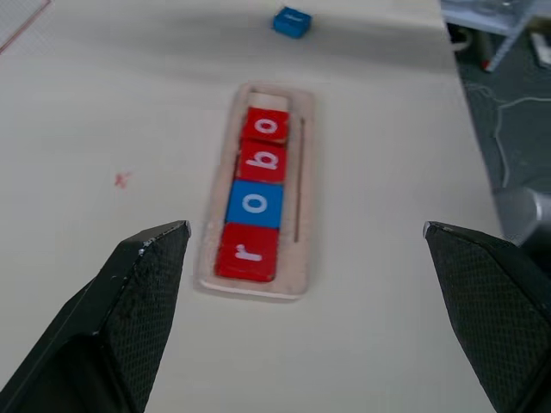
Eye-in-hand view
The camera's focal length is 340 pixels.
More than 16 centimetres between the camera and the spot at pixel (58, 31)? yep
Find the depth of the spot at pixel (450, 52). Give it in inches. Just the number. 13.2
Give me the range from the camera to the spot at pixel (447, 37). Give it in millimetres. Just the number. 349
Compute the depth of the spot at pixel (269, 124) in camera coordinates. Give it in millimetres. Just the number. 240
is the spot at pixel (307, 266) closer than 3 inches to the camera nope
